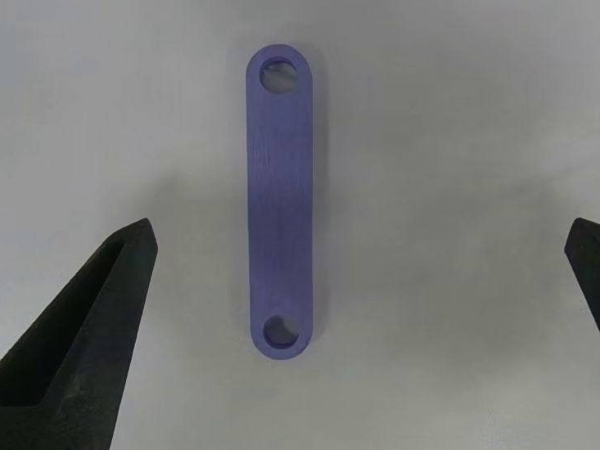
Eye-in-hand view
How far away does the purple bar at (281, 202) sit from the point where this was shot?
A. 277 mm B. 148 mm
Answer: B. 148 mm
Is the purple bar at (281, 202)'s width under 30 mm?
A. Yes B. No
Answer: A. Yes
